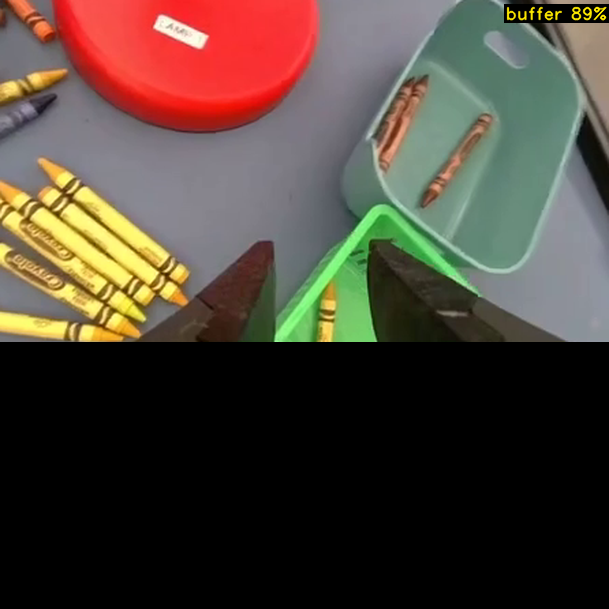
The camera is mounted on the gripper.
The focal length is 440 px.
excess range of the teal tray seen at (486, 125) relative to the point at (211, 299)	244mm
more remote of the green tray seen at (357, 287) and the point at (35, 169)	the green tray seen at (357, 287)
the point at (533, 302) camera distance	302mm
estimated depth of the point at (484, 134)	321mm
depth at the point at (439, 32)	292mm
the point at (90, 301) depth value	199mm
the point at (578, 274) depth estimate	324mm
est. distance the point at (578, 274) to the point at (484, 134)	123mm
